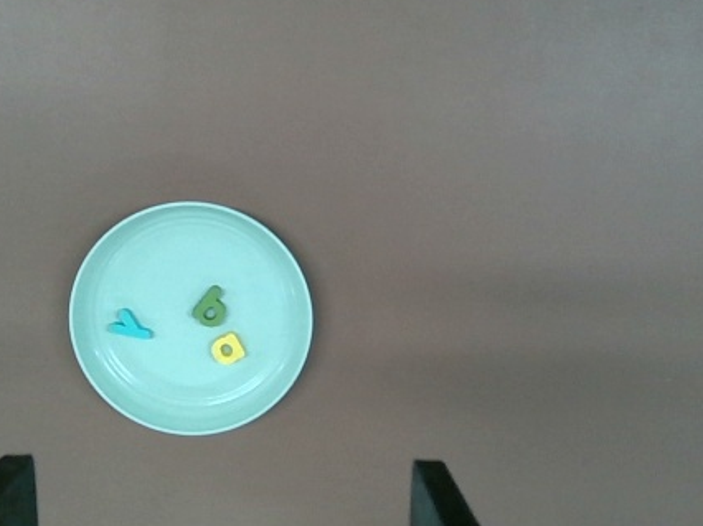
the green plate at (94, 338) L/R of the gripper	Left.
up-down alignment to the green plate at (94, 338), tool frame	Down 6.5 cm.
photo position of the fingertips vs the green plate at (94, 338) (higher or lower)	Lower.
